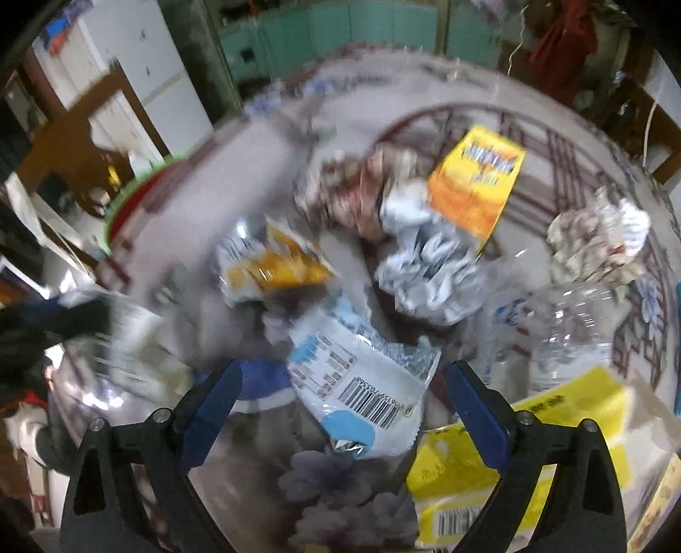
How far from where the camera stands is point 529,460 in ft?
0.147

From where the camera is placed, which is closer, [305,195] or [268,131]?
[305,195]

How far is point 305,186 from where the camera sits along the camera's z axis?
0.582ft

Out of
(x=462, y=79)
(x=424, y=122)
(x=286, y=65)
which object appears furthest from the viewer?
(x=286, y=65)

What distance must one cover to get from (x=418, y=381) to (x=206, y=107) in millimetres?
2149

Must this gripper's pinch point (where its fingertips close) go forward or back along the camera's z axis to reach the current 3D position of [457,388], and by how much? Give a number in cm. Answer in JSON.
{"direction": "back", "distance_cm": 3.4}

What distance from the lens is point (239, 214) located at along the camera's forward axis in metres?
0.213

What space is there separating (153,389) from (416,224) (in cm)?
16.2

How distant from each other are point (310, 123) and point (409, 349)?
0.858 ft

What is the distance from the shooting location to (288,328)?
0.170 meters

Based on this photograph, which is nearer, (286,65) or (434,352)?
(434,352)

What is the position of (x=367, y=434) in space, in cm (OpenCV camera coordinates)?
(1.4, 8.2, 12.9)

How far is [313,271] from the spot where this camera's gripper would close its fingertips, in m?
0.054

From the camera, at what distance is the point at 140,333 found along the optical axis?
102 mm

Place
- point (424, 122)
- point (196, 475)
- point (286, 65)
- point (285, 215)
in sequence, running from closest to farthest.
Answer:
point (196, 475)
point (285, 215)
point (424, 122)
point (286, 65)

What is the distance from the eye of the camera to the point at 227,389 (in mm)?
93

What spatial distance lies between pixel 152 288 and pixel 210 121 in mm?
2037

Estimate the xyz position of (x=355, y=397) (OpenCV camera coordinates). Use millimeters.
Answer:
(8, 61, 137)

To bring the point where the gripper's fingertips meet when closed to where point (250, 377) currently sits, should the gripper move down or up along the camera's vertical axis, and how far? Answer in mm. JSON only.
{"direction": "down", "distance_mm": 23}

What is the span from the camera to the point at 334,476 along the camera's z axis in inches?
5.14

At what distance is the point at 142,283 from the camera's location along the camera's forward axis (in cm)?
19.8

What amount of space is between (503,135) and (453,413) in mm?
313

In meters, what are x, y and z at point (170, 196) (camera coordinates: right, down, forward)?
(-0.195, -0.103, 0.239)

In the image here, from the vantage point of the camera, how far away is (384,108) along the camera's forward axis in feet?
0.869

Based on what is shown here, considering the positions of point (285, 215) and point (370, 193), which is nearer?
point (370, 193)

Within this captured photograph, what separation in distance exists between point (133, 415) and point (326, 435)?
16.9 centimetres

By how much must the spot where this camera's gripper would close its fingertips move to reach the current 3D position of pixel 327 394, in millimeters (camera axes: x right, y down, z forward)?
(-9, 23, 10)
